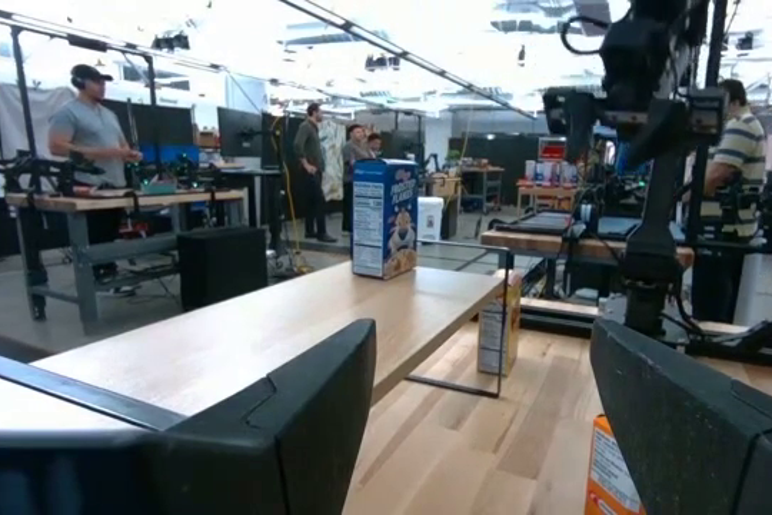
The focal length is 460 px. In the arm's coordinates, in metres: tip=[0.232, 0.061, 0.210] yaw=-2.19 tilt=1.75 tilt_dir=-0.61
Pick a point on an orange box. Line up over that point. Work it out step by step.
Orange box: at (611, 479)
Going straight down, the gripper lands: below the image
Gap right in the image ≈ 0.088 m
Gap up in the image ≈ 0.141 m
Image right, in the arm's axes = (cos(yaw), sin(yaw)) = (cos(-2.19), sin(-2.19)) = (-0.580, -0.814)
Image up, in the arm's axes = (-sin(yaw), cos(yaw)) = (0.814, -0.580)
Move = gap right × image right + gap up × image up = 0.088 × (-0.580, -0.814) + 0.141 × (0.814, -0.580) = (0.064, -0.153) m
Goal = tip + move = (0.232, 0.061) + (0.064, -0.153) = (0.296, -0.092) m
Distance to move = √(0.064² + (-0.153)²) = 0.166 m
Lined up to begin with (within 0.02 m)? 0.166 ≥ 0.02, so no
